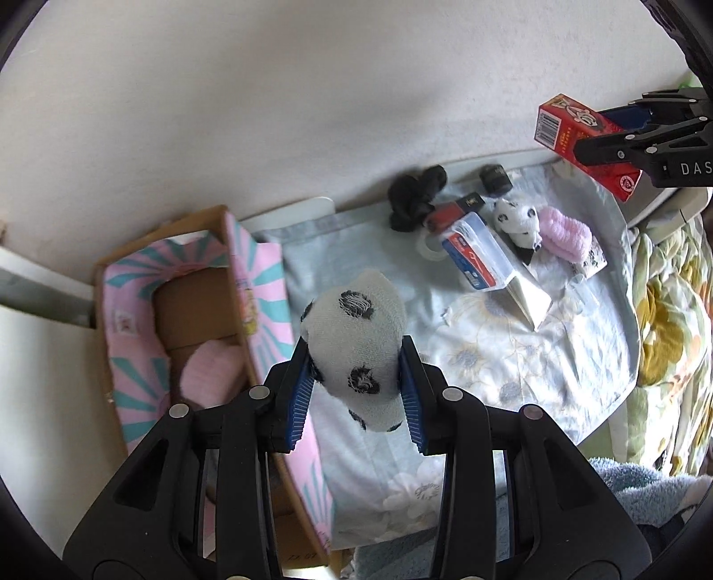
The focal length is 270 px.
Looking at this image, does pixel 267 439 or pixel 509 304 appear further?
pixel 509 304

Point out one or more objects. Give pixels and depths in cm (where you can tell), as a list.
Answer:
- panda sock [357, 348]: 10.3 cm
- cardboard box [134, 286]
- clear plastic case [481, 254]
- pink fluffy sock [214, 375]
- pale floral cloth [513, 357]: 26.7 cm

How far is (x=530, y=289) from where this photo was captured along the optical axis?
263 millimetres

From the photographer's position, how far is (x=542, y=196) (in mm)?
285

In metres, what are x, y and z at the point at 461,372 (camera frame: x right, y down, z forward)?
(0.114, 0.083, 0.269)

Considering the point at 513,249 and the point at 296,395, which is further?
the point at 513,249

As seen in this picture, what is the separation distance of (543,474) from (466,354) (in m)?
0.24

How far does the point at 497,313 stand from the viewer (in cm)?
27.8

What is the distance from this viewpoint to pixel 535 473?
46 mm

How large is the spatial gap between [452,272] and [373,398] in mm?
217

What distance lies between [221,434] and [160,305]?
0.28 metres

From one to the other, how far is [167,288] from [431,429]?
0.32m

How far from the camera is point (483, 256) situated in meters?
0.24

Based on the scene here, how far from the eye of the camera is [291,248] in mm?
280

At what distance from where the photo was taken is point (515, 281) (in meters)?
0.26

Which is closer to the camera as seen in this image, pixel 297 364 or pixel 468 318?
pixel 297 364

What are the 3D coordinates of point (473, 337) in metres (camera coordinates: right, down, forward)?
(0.128, 0.047, 0.276)

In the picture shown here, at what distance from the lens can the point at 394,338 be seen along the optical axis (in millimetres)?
107
